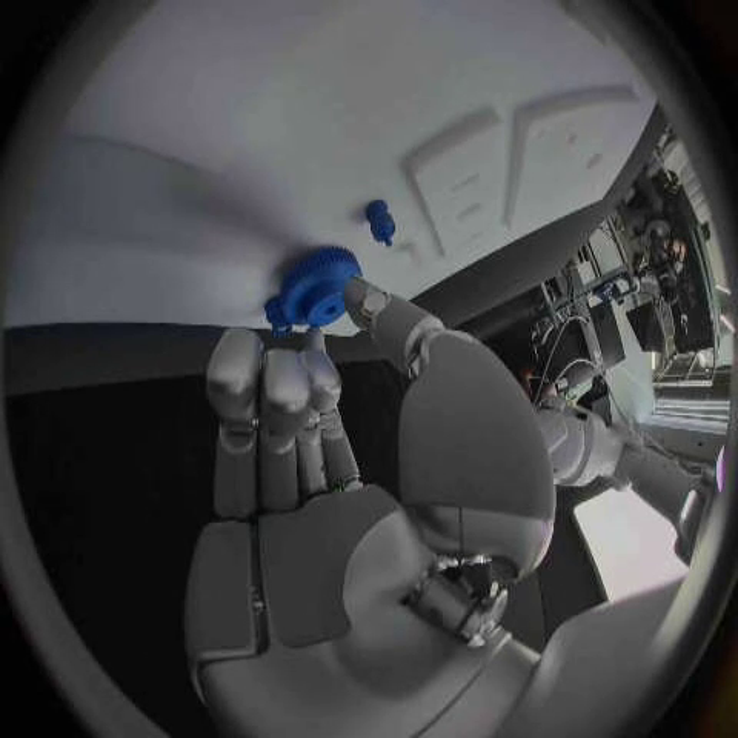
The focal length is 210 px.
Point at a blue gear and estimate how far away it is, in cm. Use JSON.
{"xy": [311, 292], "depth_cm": 12.9}
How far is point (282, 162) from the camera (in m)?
0.063
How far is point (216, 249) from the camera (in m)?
0.084
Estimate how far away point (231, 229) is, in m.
0.080
